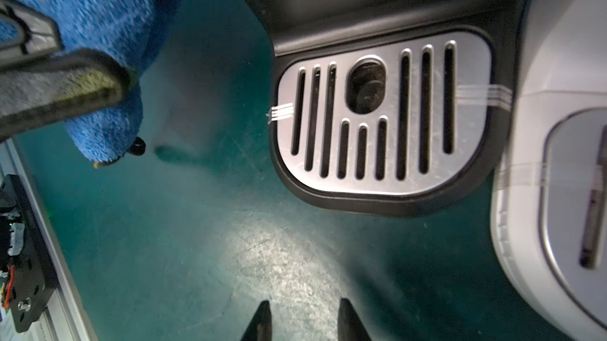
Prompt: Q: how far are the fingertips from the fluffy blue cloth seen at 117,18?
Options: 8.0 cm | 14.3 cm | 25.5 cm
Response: 14.3 cm

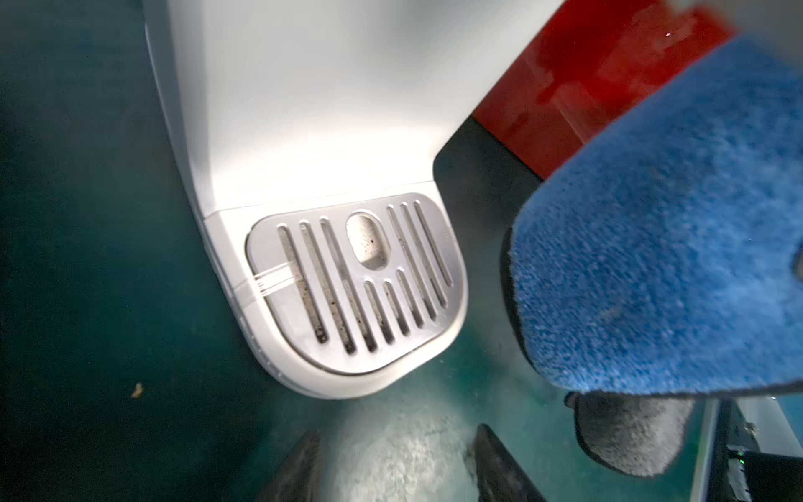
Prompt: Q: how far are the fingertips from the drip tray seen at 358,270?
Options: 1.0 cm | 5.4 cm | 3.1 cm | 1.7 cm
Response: 5.4 cm

